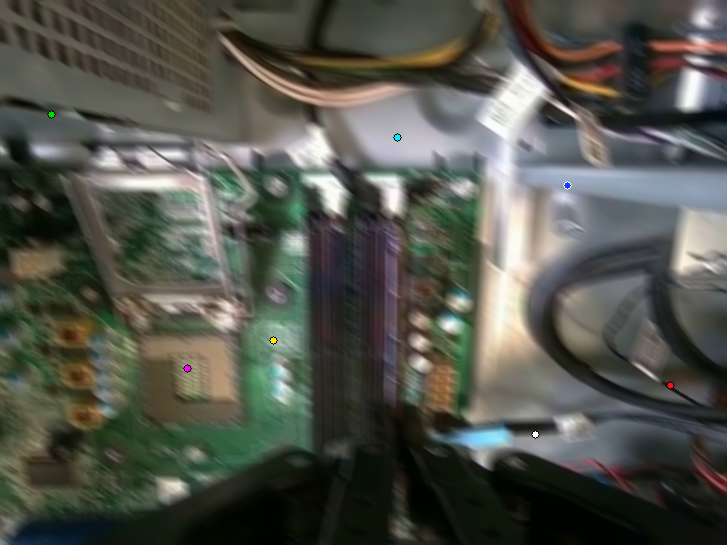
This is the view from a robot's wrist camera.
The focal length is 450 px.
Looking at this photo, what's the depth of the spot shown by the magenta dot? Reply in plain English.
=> That's 7.4 inches.
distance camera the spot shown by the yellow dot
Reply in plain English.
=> About 7.4 inches.
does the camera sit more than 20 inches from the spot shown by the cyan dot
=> nope
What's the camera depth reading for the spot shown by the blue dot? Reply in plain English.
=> 5.1 inches or so.
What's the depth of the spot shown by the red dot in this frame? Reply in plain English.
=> That's 8.2 inches.
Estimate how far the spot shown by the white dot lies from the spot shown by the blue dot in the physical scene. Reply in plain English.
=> It comes to 4.8 inches.
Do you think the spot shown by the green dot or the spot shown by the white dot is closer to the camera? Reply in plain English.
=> The spot shown by the green dot is in front.
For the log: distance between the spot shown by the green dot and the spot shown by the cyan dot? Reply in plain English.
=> My estimate is 5.1 inches.
